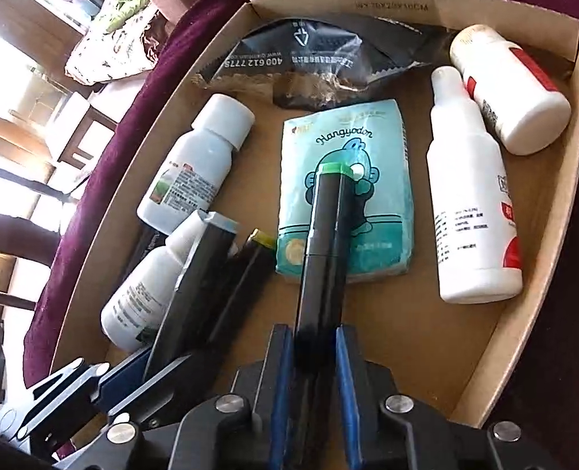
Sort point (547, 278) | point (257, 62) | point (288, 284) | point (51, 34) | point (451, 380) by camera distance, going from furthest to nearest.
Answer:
point (51, 34), point (257, 62), point (288, 284), point (451, 380), point (547, 278)

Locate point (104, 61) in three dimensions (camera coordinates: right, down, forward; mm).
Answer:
(-1087, -1010, 1673)

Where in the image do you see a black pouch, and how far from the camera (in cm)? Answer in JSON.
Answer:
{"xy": [318, 50], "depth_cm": 15.8}

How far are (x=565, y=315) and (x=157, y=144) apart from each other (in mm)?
225

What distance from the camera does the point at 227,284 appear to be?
14.9cm

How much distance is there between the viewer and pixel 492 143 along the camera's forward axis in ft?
0.357

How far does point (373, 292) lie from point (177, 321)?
8.1 cm

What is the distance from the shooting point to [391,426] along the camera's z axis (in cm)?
7.0

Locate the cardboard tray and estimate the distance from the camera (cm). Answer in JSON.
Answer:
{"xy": [547, 239], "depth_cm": 9.1}

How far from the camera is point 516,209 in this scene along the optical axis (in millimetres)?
118

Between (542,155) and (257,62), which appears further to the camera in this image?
(257,62)

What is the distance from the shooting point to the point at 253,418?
76mm

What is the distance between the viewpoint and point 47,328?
0.237 m

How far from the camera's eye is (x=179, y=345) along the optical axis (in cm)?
13.8

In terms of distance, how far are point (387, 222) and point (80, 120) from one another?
1.391 metres

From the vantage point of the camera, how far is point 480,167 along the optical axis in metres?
0.106

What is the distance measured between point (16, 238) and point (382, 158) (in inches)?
38.37

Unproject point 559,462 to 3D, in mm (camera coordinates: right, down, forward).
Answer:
(100, 85, 82)

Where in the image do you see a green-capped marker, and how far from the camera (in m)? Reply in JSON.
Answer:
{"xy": [321, 262], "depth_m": 0.123}

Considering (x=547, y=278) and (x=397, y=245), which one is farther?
(x=397, y=245)

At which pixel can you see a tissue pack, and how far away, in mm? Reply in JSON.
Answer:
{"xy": [346, 141], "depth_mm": 139}
